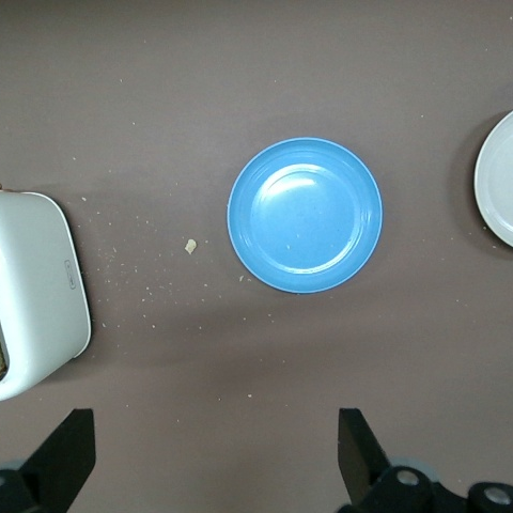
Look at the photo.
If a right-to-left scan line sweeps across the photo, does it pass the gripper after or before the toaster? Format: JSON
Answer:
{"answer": "before"}
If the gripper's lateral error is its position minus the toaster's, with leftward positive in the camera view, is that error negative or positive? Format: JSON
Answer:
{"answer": "negative"}
